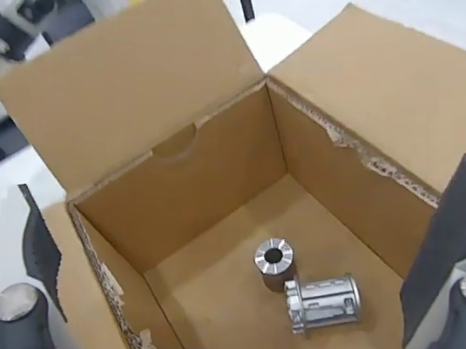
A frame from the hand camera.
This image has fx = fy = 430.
The true length of the metal cylinder @ [320, 304], not its pixel size, is 0.066 meters.
For the metal cylinder @ [320, 304], the width is 0.040 meters.
In this image, the depth of the cardboard box @ [185, 157] is roughly 0.435 meters.
The distance from the camera to the metal cylinder @ [320, 304] is 0.393 meters.
